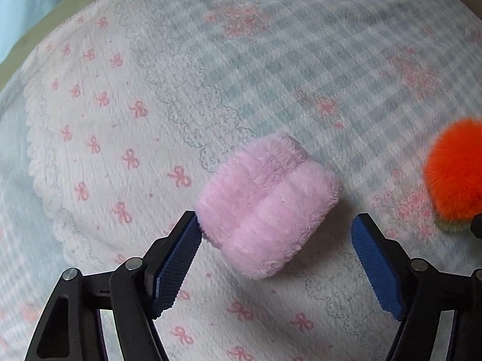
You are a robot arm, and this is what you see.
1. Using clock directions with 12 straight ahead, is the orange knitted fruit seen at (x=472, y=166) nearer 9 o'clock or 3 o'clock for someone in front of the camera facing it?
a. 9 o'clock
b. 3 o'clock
a
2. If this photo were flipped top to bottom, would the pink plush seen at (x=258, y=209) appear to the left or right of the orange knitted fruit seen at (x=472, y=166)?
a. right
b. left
b
